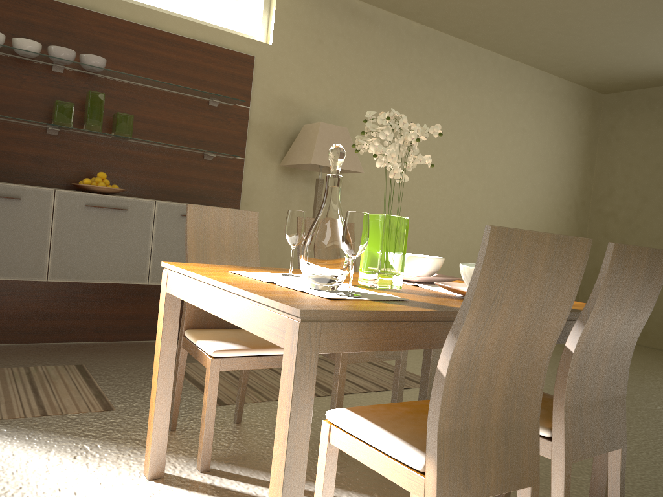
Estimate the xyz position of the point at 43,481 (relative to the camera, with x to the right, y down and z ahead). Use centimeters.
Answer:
(-100, 81, 198)

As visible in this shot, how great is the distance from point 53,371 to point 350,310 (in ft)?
8.42

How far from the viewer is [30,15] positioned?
12.0ft

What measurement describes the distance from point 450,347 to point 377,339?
212 millimetres

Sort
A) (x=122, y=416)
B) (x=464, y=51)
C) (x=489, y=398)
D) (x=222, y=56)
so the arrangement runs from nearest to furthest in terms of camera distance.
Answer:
(x=489, y=398), (x=122, y=416), (x=222, y=56), (x=464, y=51)

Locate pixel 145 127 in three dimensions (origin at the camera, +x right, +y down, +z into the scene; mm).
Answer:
(-1330, -867, 4102)

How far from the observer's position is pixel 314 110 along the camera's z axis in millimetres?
4906

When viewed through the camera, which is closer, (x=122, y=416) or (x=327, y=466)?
(x=327, y=466)

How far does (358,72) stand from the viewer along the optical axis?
5.12m

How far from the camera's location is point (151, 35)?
160 inches

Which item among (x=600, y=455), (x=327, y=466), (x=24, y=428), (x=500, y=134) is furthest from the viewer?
(x=500, y=134)

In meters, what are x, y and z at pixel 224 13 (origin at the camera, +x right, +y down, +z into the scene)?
(-0.84, -1.85, 4.51)

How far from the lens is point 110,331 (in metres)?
4.09

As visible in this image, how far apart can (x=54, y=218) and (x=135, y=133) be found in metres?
0.89

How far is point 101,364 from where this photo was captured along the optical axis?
11.6 ft

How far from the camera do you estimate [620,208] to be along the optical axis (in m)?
6.92

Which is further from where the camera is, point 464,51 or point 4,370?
point 464,51

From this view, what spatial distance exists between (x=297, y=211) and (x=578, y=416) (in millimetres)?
1079

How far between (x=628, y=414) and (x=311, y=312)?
3166mm

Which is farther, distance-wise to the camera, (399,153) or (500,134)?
(500,134)

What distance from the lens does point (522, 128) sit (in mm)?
6405

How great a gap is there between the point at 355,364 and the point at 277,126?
2020 millimetres

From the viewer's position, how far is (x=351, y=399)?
3.33 meters
